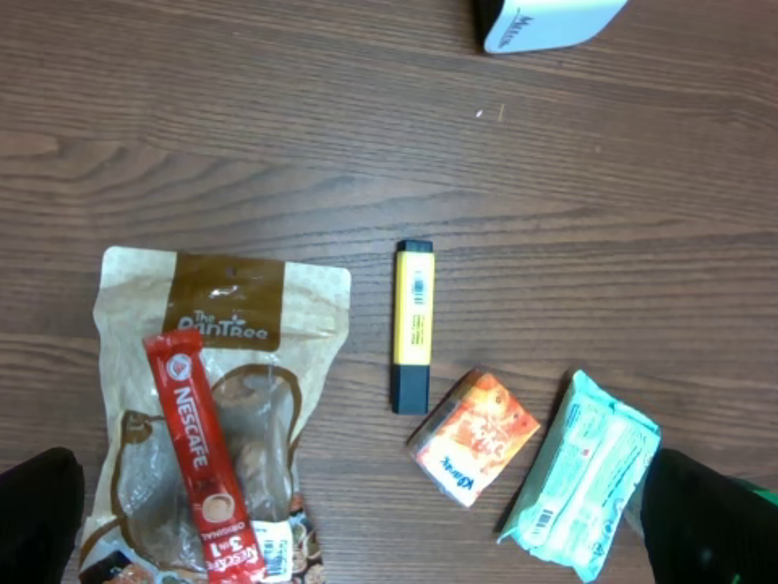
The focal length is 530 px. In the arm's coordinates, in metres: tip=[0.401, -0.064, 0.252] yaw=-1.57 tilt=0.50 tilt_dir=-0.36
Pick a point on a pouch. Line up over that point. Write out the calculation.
Pouch: at (226, 309)
Where the gripper would land: (280, 352)
Gap right in the image ≈ -0.033 m
Gap up in the image ≈ 0.026 m
Image right, in the arm's axes = (cos(yaw), sin(yaw)) = (cos(-1.57), sin(-1.57)) = (0.001, -1.000)
Image up, in the arm's axes = (-sin(yaw), cos(yaw)) = (1.000, 0.001)
Move = gap right × image right + gap up × image up = -0.033 × (0.001, -1.000) + 0.026 × (1.000, 0.001) = (0.026, 0.033) m
Target = tip + move = (0.401, -0.064) + (0.026, 0.033) = (0.427, -0.031) m
Distance to move = √(0.026² + 0.033²) = 0.042 m
Already lined up (within 0.02 m)? 0.042 ≥ 0.02, so no
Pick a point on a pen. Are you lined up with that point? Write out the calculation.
Pen: at (414, 322)
Where the gripper would land: (280, 352)
Gap right in the image ≈ 0.088 m
Gap up in the image ≈ 0.018 m
Image right, in the arm's axes = (cos(yaw), sin(yaw)) = (cos(-1.57), sin(-1.57)) = (0.001, -1.000)
Image up, in the arm's axes = (-sin(yaw), cos(yaw)) = (1.000, 0.001)
Move = gap right × image right + gap up × image up = 0.088 × (0.001, -1.000) + 0.018 × (1.000, 0.001) = (0.018, -0.088) m
Target = tip + move = (0.401, -0.064) + (0.018, -0.088) = (0.419, -0.152) m
Distance to move = √(0.018² + (-0.088)²) = 0.090 m
Lined up (within 0.02 m)? 0.090 ≥ 0.02, so no
